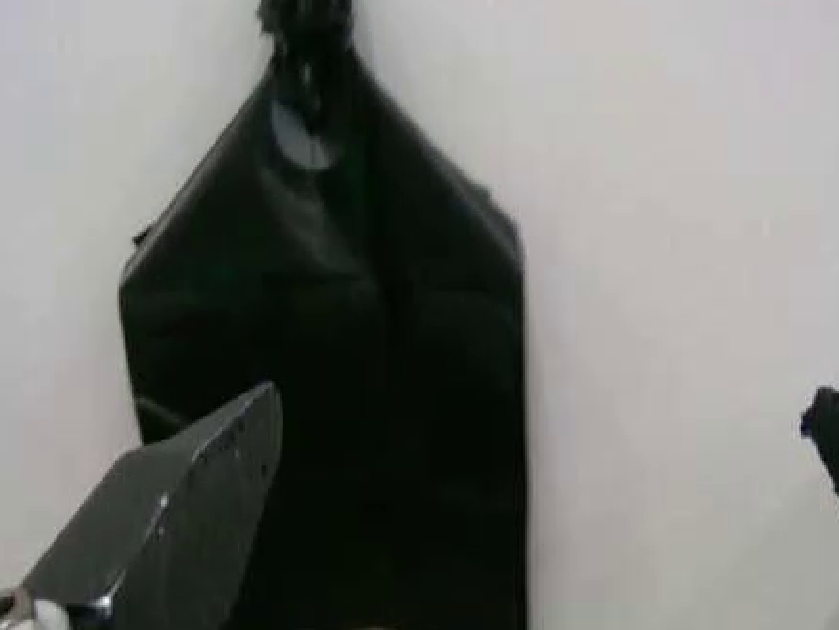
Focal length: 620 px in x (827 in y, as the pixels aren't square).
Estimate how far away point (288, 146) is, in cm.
44.2
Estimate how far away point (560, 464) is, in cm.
51.5
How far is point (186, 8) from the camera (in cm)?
45.4
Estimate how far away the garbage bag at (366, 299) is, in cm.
45.9
